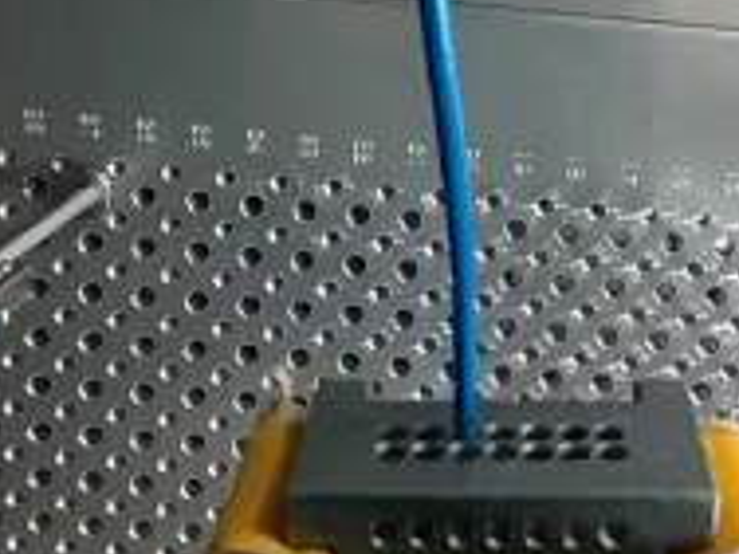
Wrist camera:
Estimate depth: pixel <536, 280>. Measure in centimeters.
The distance from the camera to pixel <536, 280> comes out to 45.1 cm.
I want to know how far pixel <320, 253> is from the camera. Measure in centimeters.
Looking through the camera, pixel <320, 253> is about 45.5 cm away.
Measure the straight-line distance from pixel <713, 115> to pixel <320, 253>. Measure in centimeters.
The distance of pixel <713, 115> from pixel <320, 253> is about 15.6 cm.
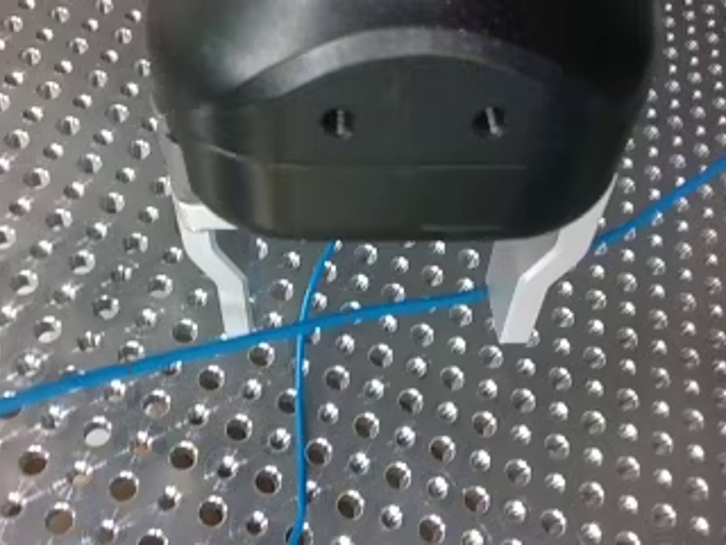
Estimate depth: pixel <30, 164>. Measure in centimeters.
The distance from the camera to pixel <30, 164> comes out to 25.6 cm.
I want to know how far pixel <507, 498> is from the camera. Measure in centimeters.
Looking through the camera, pixel <507, 498> is about 24.1 cm away.
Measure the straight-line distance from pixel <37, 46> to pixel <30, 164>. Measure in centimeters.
The distance of pixel <37, 46> from pixel <30, 164> is about 6.2 cm.
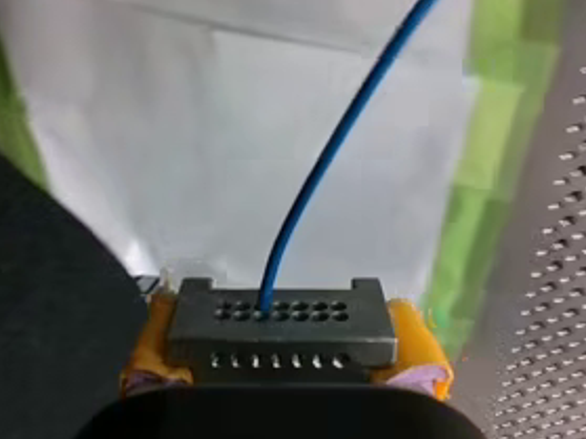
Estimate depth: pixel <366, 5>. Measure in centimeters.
The distance from the camera to pixel <366, 5> comes out to 41.4 cm.
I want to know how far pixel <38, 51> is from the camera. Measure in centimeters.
Looking through the camera, pixel <38, 51> is about 52.4 cm away.
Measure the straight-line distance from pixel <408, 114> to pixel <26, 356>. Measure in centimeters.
The distance of pixel <408, 114> from pixel <26, 356> is about 38.4 cm.
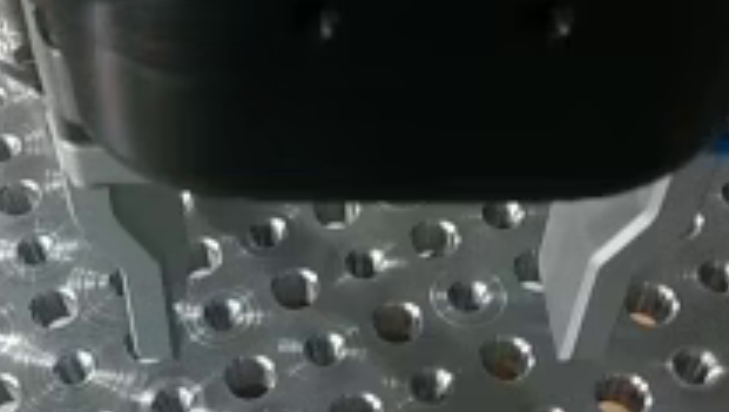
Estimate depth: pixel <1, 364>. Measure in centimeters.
The distance from the camera to pixel <1, 364> comes out to 18.7 cm.
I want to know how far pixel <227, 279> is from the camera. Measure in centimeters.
Looking through the camera, pixel <227, 279> is about 19.7 cm away.
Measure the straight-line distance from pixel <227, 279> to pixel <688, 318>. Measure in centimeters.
The distance of pixel <227, 279> from pixel <688, 318> is about 8.3 cm.
